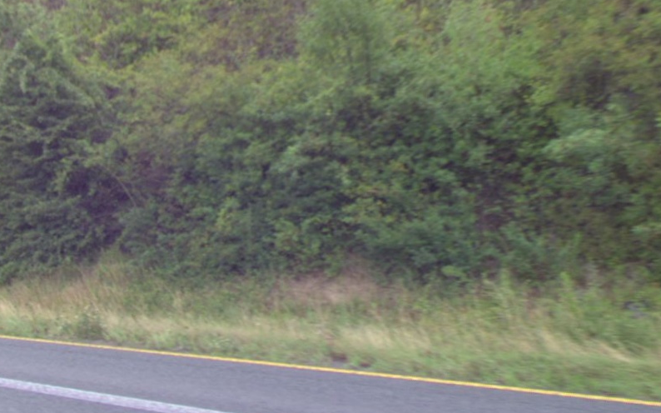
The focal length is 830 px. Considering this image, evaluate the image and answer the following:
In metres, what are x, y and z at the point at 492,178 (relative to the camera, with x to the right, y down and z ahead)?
(2.43, -0.41, 13.96)

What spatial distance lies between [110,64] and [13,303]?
678cm

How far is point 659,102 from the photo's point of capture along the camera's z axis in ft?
40.0

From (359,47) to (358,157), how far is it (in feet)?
5.46

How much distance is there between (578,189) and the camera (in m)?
12.6

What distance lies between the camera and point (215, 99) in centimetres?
1506

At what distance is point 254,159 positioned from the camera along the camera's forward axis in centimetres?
1479

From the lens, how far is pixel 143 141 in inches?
619

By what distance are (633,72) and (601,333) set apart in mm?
3889

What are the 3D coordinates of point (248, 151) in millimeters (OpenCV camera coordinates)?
(-1438, -935, 14524)

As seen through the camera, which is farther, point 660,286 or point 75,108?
point 75,108

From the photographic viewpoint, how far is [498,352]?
9.52 meters

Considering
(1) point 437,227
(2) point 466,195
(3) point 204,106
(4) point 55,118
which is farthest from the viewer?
(4) point 55,118

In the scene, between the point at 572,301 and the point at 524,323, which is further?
the point at 572,301

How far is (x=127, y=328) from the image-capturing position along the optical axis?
11.8 m

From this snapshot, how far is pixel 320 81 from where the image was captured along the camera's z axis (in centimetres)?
1393

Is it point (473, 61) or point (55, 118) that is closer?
point (473, 61)

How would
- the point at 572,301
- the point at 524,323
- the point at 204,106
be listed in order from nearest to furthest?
the point at 524,323, the point at 572,301, the point at 204,106

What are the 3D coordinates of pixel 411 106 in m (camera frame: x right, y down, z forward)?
(1.19, -1.49, 13.55)

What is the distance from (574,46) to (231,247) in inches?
233

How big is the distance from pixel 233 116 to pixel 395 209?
350cm

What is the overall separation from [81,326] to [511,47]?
8.09 meters

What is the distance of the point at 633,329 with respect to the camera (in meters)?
10.2
